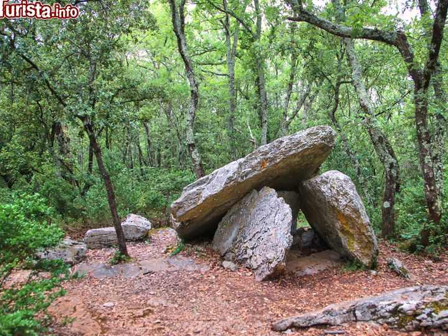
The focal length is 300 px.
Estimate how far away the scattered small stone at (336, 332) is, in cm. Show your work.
Opposite edges: (324, 332), (345, 332)
Real span: about 27.5 cm
Apparent span = 345 - 324 = 21 px
Depth = focal length * real span / apparent span = 300 * 27.5 / 21 = 392.9 cm
